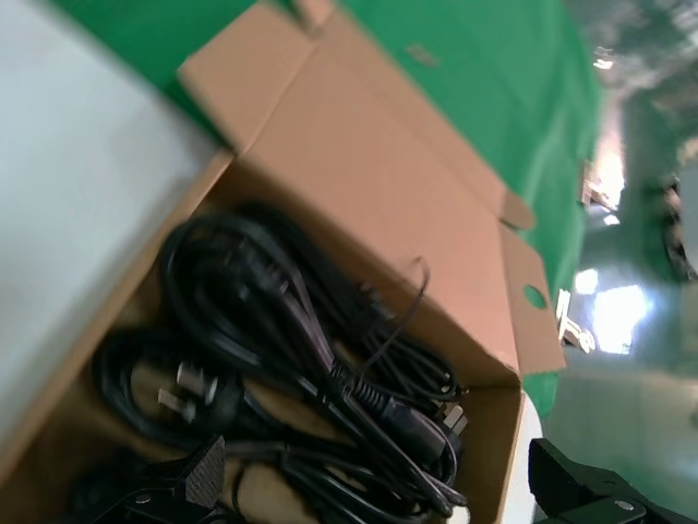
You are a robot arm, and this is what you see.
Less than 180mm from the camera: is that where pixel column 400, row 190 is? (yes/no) no
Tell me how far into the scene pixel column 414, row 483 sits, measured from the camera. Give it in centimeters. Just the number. 20.4
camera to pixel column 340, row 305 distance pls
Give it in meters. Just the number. 0.247
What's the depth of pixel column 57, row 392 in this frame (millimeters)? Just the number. 175
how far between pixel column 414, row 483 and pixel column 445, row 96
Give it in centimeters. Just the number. 34.9
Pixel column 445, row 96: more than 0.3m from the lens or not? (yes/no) yes
